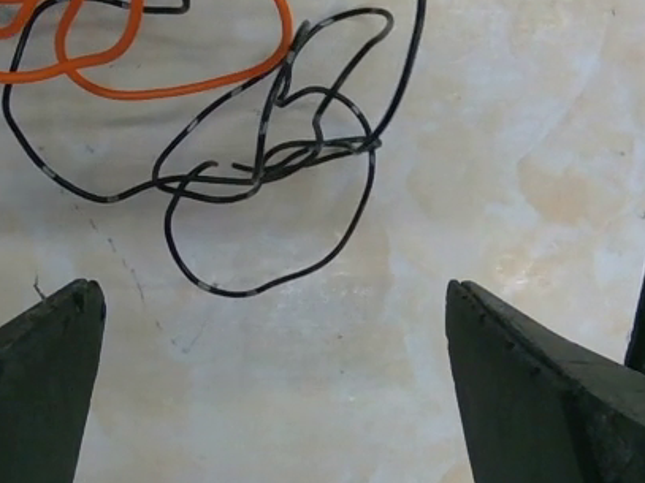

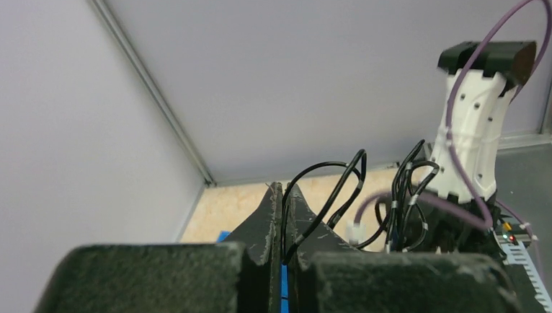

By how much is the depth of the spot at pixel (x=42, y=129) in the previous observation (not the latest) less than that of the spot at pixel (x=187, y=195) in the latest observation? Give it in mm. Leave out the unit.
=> 881
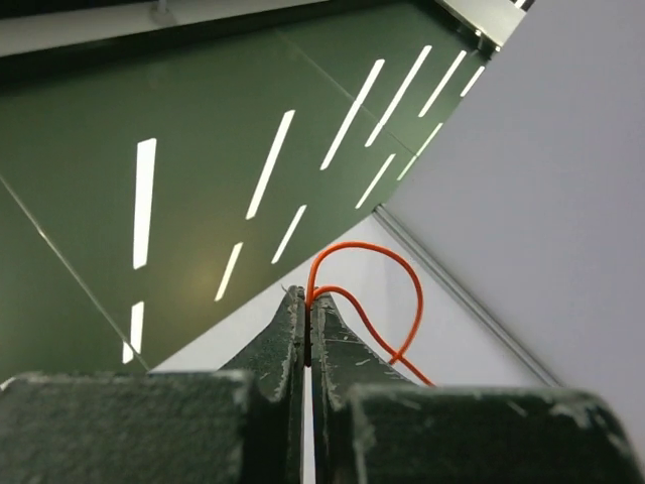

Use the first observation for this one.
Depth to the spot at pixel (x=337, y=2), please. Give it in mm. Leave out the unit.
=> 159
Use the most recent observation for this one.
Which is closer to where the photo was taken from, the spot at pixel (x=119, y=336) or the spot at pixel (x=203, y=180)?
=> spot at pixel (x=119, y=336)
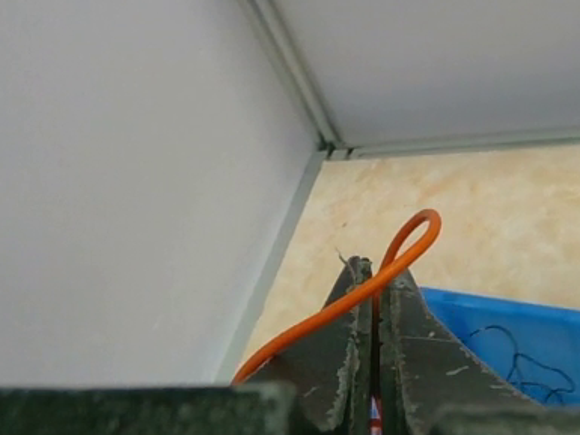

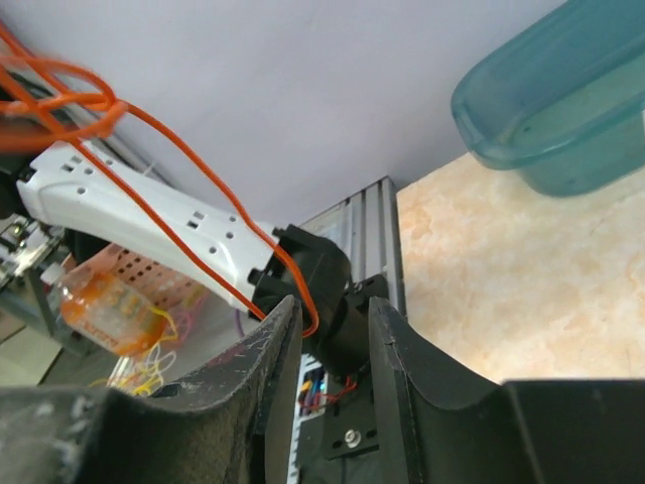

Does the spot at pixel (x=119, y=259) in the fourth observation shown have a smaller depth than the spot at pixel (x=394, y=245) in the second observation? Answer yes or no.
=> no
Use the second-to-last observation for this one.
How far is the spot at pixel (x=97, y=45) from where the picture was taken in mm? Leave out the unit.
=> 579
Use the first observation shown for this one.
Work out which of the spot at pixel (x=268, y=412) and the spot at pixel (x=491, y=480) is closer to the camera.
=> spot at pixel (x=491, y=480)
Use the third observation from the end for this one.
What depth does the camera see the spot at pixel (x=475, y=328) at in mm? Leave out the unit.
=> 1051
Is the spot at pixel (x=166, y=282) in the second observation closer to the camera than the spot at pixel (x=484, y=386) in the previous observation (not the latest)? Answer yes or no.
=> yes
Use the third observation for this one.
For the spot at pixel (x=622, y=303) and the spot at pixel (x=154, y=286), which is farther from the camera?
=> spot at pixel (x=154, y=286)
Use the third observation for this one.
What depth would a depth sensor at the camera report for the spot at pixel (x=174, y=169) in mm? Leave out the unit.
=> 1208
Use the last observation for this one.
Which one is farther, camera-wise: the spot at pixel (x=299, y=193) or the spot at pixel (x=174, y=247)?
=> spot at pixel (x=299, y=193)
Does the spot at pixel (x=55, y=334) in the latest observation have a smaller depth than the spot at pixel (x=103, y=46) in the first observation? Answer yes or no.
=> no
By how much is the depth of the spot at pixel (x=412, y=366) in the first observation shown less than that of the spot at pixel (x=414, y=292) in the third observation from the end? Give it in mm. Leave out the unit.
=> 850
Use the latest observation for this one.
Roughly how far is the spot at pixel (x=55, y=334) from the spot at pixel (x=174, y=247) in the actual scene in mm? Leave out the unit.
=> 3593
